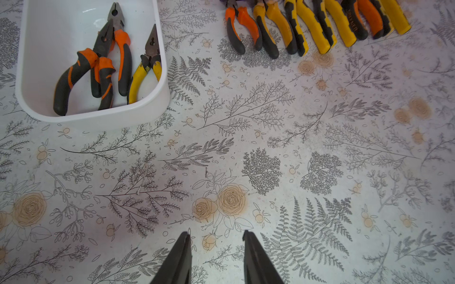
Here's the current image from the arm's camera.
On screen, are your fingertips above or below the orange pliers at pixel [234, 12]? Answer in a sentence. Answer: In the 2D image, the fingertips are below the orange pliers at pixel [234, 12].
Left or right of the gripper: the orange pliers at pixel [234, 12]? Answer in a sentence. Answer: The side of the gripper that the orange pliers at pixel [234, 12] is on is the right.
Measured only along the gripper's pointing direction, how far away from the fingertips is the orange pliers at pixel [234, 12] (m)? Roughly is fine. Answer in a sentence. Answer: To be level with the orange pliers at pixel [234, 12], the gripper must still advance 0.27 metres.
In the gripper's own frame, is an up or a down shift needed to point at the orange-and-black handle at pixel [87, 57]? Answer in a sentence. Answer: In the tool frame, the vertical direction toward the orange-and-black handle at pixel [87, 57] is up.
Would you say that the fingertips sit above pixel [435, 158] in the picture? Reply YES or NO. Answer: NO.
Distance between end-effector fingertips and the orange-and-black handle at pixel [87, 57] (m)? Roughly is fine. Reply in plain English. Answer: Straight-line range from the fingertips to the orange-and-black handle at pixel [87, 57]: 0.27 metres.
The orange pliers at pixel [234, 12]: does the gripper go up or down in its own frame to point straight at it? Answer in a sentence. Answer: In gripper coordinates, the vertical direction toward the orange pliers at pixel [234, 12] is up.
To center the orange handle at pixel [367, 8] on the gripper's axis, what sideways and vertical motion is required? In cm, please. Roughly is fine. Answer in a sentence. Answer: The in-plane displacement from the gripper axis to the orange handle at pixel [367, 8] amounts to 27 centimetres to the right and 17 centimetres up.
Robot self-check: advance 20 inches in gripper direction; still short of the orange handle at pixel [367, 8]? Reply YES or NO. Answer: NO
